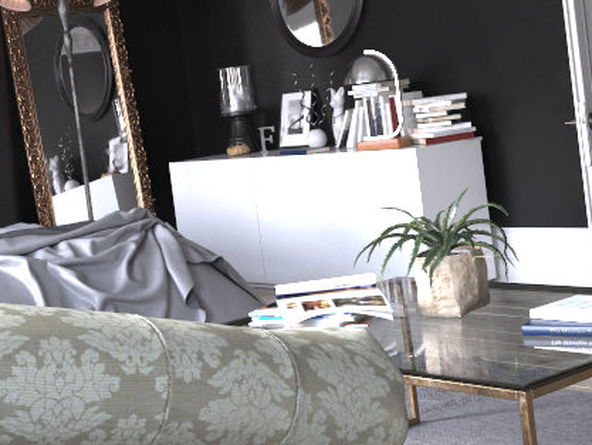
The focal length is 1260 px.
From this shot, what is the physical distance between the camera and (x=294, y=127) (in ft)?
28.9

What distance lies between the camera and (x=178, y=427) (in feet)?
5.57

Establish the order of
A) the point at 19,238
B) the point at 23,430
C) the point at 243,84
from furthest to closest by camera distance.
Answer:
the point at 243,84 > the point at 19,238 > the point at 23,430

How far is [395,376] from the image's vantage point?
6.54 ft

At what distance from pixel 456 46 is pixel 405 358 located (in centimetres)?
455

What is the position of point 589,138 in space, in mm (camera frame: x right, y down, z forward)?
(1334, -388, 5925)

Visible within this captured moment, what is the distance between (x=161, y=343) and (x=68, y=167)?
24.3 feet

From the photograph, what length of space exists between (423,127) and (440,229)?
3521 mm

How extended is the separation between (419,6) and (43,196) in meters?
2.92

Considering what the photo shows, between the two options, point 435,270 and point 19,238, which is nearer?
point 435,270

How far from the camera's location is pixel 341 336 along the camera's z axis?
1999 mm

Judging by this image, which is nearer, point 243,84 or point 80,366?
point 80,366

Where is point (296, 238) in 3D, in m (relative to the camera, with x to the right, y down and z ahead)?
(0.00, 0.10, 8.11)

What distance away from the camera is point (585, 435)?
4.52 metres

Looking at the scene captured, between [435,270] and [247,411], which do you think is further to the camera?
[435,270]

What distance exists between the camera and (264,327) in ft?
13.5

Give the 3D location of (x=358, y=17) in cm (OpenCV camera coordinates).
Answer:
(40, -133, 824)

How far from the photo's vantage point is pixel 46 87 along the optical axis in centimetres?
886

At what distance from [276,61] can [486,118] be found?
190 cm

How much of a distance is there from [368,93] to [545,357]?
4.70 meters

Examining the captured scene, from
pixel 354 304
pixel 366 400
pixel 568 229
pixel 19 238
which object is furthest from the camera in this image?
pixel 568 229

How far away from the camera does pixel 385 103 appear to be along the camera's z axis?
7783mm

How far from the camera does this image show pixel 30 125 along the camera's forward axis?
871cm
